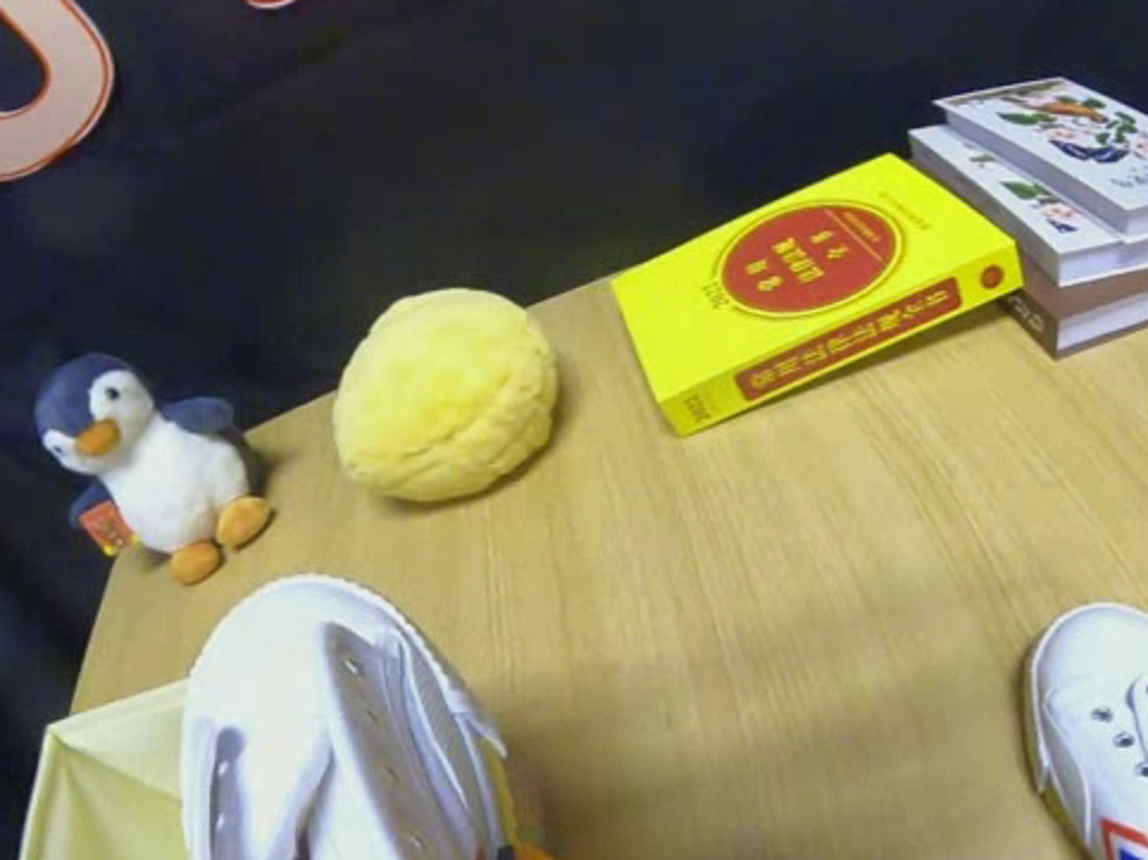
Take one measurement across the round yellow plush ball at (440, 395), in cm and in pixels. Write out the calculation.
Physical size ≈ 14.2 cm
Opposite edges: (339, 395), (556, 395)
Size in pixels = 556 − 339 = 217 px
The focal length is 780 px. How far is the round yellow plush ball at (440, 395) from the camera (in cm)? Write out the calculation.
Distance = focal length × physical size / size in pixels = 780 × 14.2 / 217 = 51.0 cm
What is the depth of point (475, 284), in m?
0.744
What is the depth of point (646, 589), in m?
0.435
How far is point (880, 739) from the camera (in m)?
0.315
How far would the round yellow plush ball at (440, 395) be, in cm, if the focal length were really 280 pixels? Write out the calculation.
Distance = focal length × physical size / size in pixels = 280 × 14.2 / 217 = 18.3 cm
